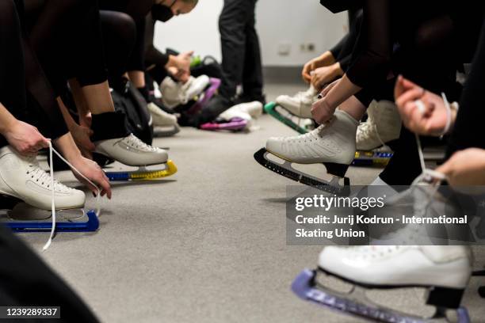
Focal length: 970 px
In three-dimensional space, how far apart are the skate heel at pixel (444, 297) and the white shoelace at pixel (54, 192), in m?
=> 1.13 metres.
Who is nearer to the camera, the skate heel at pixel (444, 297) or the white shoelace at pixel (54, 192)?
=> The skate heel.
